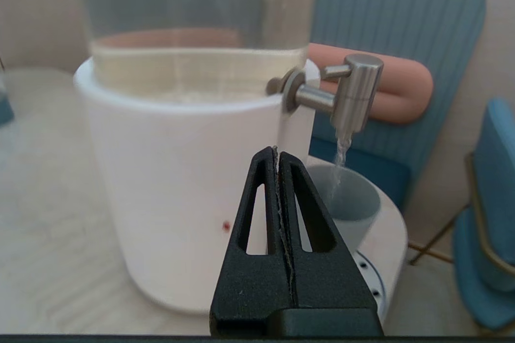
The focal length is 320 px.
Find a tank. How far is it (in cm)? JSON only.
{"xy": [191, 48], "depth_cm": 21.7}
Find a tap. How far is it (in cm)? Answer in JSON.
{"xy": [346, 105], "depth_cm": 23.2}
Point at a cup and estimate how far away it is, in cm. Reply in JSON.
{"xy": [351, 202], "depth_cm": 29.8}
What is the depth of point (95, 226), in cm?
46.6
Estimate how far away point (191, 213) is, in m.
0.271
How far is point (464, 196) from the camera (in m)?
1.194
